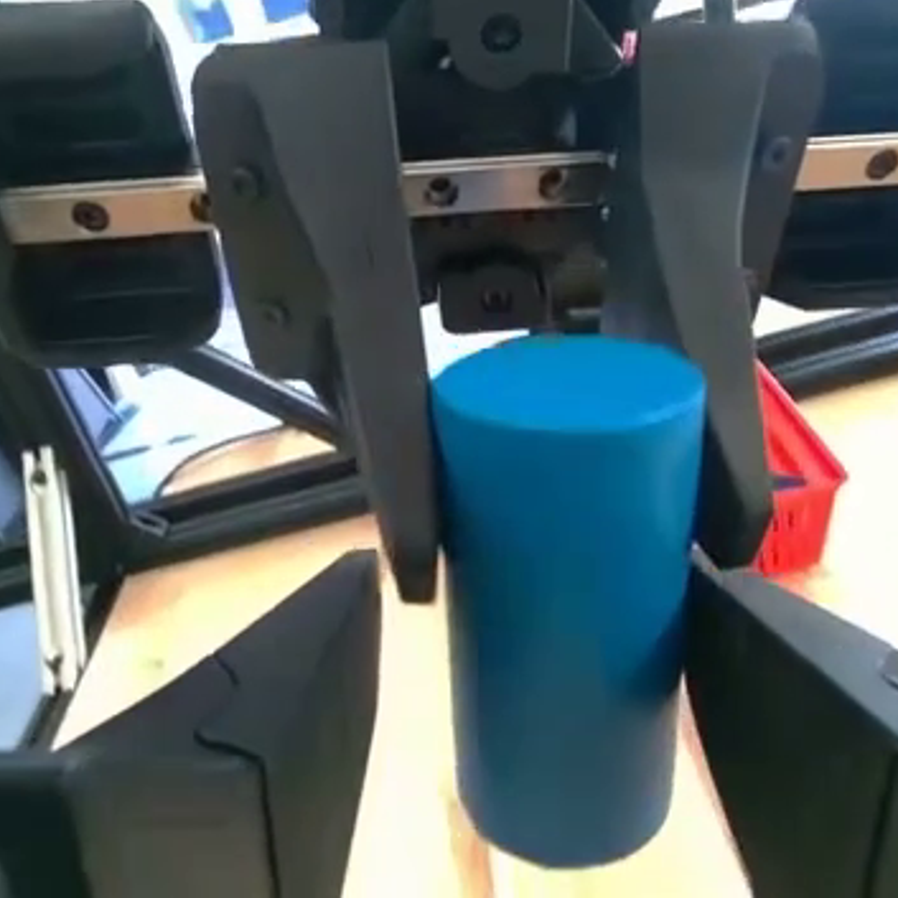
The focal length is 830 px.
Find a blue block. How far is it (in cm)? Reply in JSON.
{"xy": [566, 413], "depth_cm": 8.6}
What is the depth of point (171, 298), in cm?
15.1
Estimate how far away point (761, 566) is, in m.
0.410
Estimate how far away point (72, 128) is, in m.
0.132
